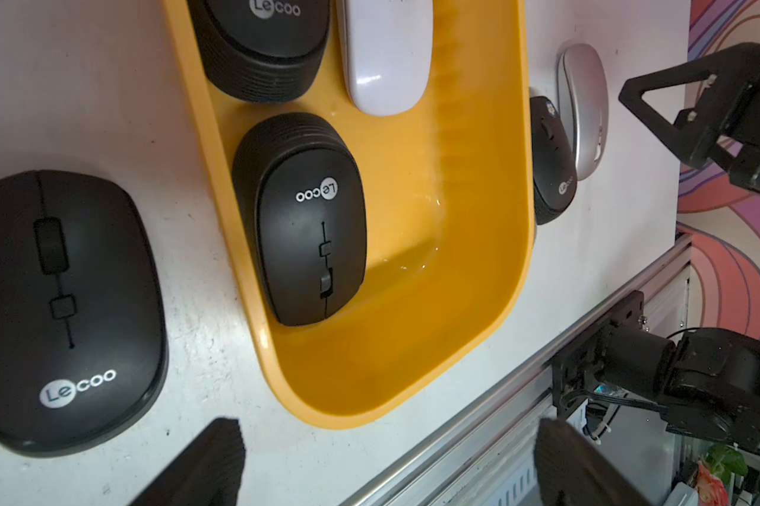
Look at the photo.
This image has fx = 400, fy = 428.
Operator: Does sliding the white mouse at column 583, row 95 across to the black plastic mouse at column 298, row 189 bring it closer to the camera or take it farther from the camera?
A) closer
B) farther
Robot: A
Operator: In this photo, which way must the black plastic mouse at column 298, row 189 travel vertically to reach the white mouse at column 583, row 95: up or down?
A) down
B) up
Robot: B
Operator: Compared with the white mouse at column 583, row 95, is the black plastic mouse at column 298, row 189 on the right or the left in the picture?
A) right
B) left
Robot: B
